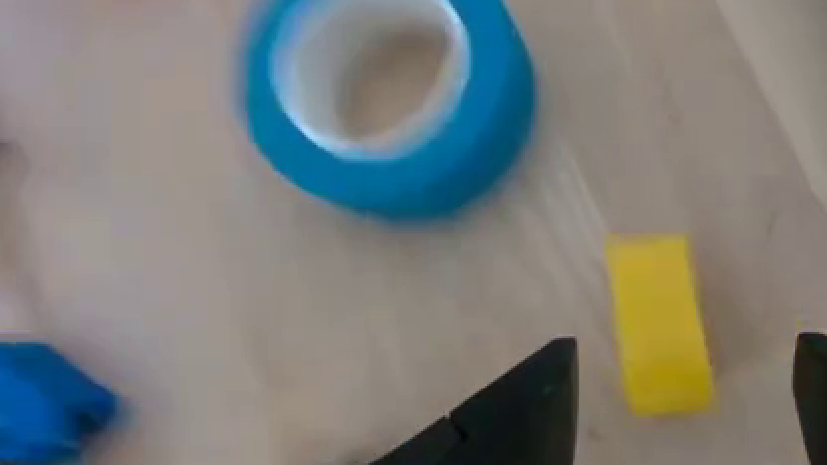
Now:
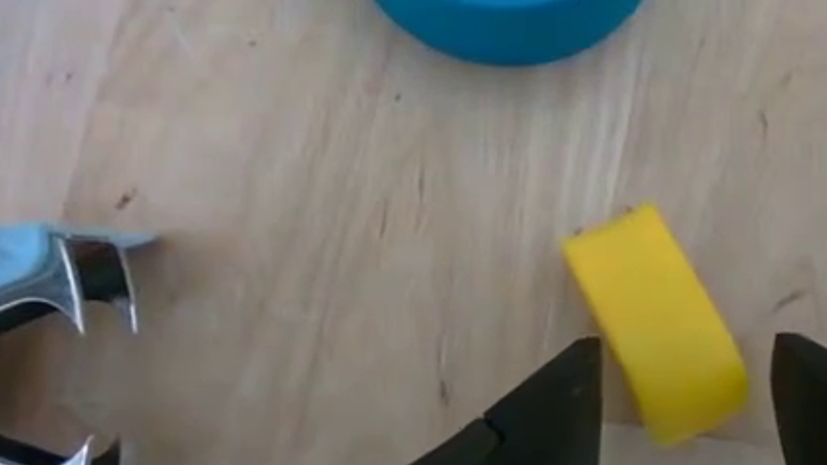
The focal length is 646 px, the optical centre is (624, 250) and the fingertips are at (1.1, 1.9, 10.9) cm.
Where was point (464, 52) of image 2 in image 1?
[448, 207]
